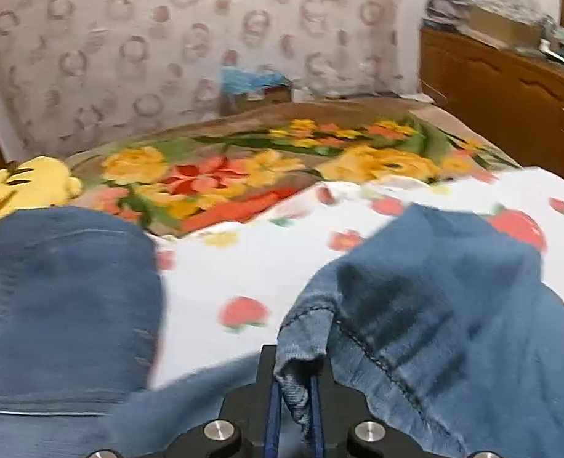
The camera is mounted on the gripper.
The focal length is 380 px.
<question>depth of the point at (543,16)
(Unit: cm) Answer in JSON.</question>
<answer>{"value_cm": 130}</answer>
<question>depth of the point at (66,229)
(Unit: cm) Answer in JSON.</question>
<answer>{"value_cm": 27}</answer>
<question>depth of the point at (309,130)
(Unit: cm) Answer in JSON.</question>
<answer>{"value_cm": 122}</answer>
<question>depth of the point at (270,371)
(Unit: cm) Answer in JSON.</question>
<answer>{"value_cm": 10}</answer>
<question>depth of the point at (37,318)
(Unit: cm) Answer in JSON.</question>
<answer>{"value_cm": 22}</answer>
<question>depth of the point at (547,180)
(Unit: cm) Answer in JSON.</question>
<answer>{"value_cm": 41}</answer>
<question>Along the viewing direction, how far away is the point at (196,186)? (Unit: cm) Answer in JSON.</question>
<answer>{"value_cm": 96}</answer>
